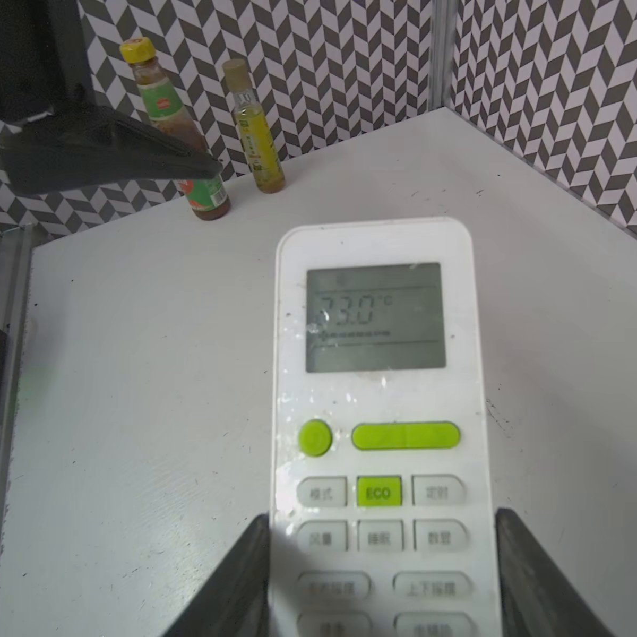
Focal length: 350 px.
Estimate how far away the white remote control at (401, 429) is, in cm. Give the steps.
Real span ≈ 5.5 cm
Endpoints: (273, 436), (486, 426)
Span in pixels = √((486 - 273)² + (436 - 426)²) = 213 px
Distance from the camera = focal length · real span / span in pixels = 350 · 5.5 / 213 = 9.0 cm
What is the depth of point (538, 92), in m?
0.50
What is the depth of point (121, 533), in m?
0.28
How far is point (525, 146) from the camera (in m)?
0.56
